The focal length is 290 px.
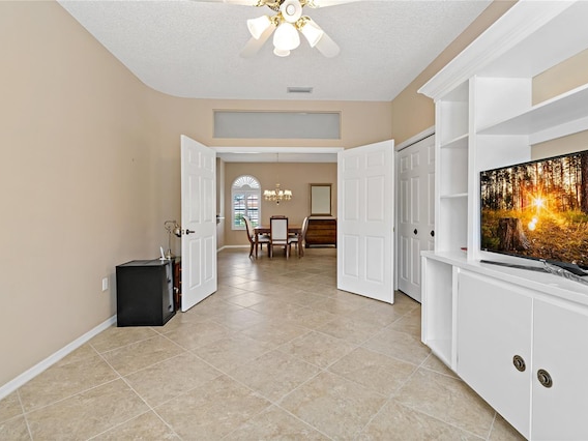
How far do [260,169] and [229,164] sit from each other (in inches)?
37.8

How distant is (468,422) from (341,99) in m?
3.76

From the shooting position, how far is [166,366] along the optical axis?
2.08 m

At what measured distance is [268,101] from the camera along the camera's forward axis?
4013mm

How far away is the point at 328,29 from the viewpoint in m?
2.50

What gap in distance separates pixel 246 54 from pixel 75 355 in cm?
264

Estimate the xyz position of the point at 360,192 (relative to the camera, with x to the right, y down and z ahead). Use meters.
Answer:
(0.88, -0.38, 3.79)

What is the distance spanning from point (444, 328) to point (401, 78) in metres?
2.77

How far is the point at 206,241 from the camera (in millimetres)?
3739

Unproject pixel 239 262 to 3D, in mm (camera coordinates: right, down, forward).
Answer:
(-1209, 934, 6431)

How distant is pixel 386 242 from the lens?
11.5 feet

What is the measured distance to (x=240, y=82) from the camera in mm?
3522

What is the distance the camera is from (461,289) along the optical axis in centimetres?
182

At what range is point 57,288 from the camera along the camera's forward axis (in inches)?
86.8

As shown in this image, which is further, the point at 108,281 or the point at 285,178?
the point at 285,178

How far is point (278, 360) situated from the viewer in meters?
2.15

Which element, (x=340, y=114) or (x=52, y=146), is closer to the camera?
(x=52, y=146)

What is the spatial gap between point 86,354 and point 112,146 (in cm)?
191

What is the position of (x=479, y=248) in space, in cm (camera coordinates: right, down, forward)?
(121, 19, 187)

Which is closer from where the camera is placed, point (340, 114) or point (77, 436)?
point (77, 436)

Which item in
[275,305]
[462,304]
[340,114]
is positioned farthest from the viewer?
[340,114]

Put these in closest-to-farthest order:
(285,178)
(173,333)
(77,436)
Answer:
(77,436) < (173,333) < (285,178)

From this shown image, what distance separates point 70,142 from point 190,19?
1403 mm
